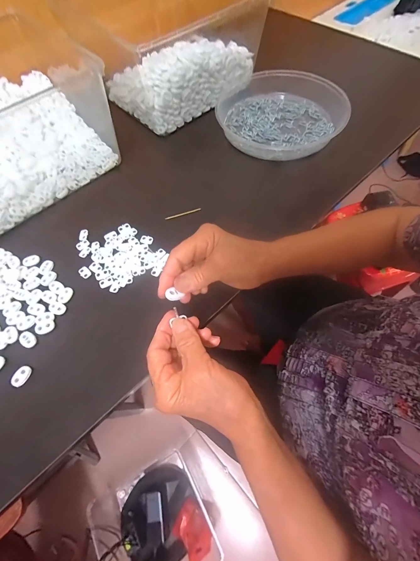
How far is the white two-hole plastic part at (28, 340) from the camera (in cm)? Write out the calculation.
Opposite edges: (18, 339), (36, 339)
Physical size ≈ 2.3 cm
Size in the image = 36 − 18 = 18 px
Focal length ≈ 240 px
Depth = focal length × physical size / size in the image = 240 × 2.3 / 18 = 30.7 cm
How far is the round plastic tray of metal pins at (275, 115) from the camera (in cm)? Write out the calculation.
Opposite edges: (215, 115), (350, 115)
Physical size ≈ 25.4 cm
Size in the image = 350 − 215 = 135 px
Depth = focal length × physical size / size in the image = 240 × 25.4 / 135 = 45.2 cm
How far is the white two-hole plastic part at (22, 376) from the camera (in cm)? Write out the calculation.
Opposite edges: (29, 366), (13, 386)
Physical size ≈ 3.0 cm
Size in the image = √((29 − 13)² + (386 − 366)²) = 26 px
Depth = focal length × physical size / size in the image = 240 × 3.0 / 26 = 27.7 cm
